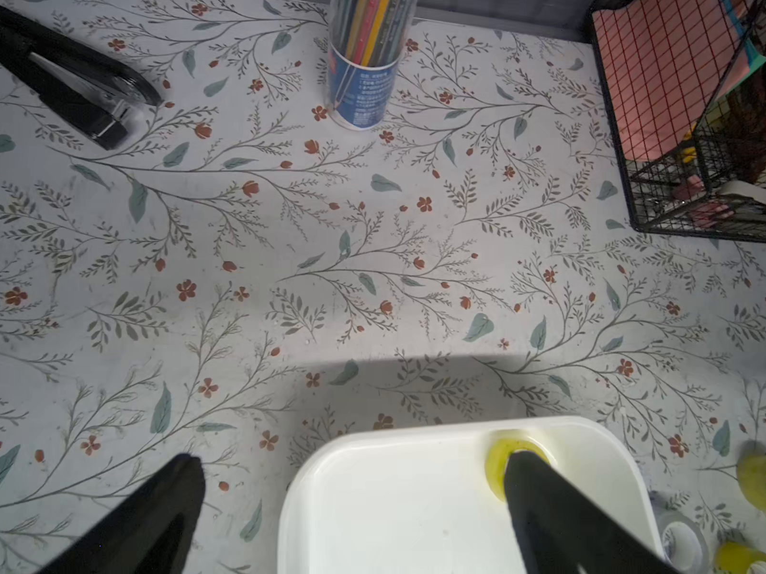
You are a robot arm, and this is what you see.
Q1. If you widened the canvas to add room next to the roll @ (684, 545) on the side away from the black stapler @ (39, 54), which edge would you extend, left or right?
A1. Right

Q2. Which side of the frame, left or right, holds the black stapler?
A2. Left

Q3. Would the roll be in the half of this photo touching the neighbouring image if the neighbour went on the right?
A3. Yes

